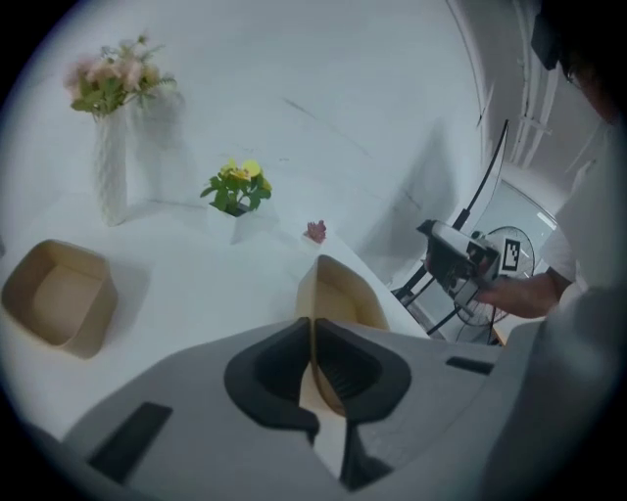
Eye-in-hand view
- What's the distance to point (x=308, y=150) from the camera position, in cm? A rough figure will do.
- about 36 cm
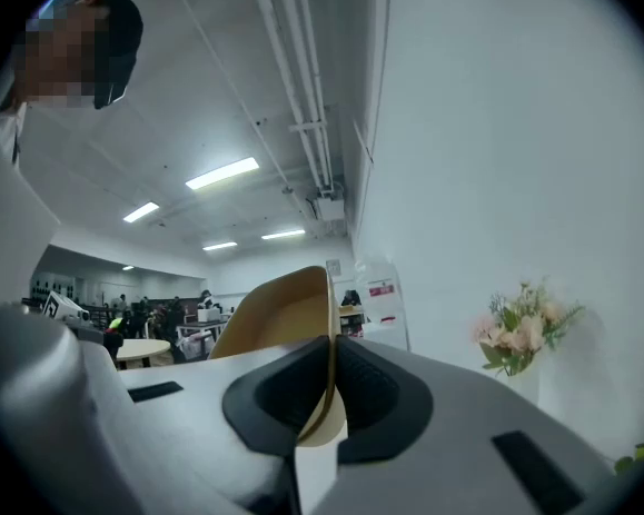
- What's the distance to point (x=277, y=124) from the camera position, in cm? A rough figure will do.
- about 215 cm
